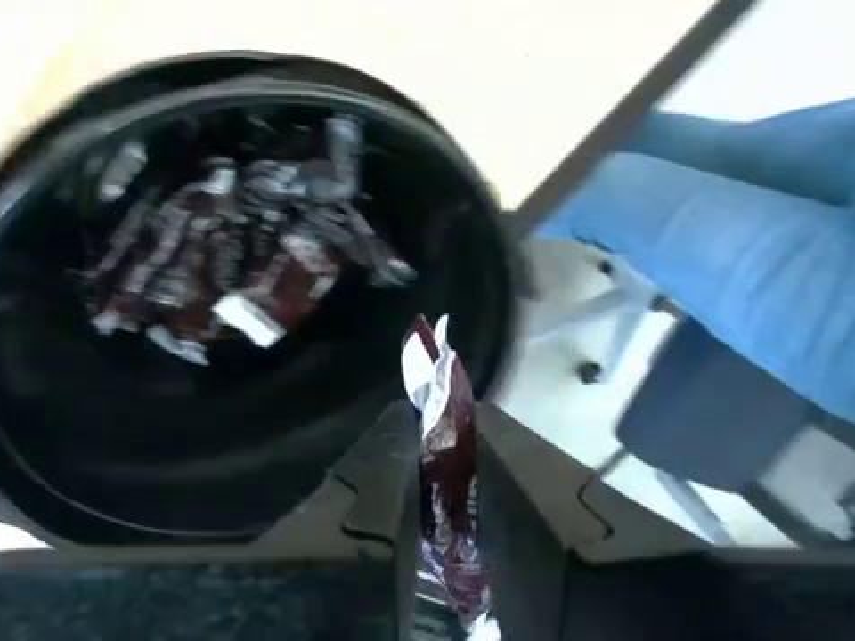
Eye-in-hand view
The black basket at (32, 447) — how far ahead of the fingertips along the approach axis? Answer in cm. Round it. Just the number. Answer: 3
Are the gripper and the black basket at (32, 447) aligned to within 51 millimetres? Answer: No
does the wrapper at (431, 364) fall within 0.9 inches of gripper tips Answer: Yes
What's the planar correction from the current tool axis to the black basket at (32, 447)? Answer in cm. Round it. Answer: left: 10, down: 2
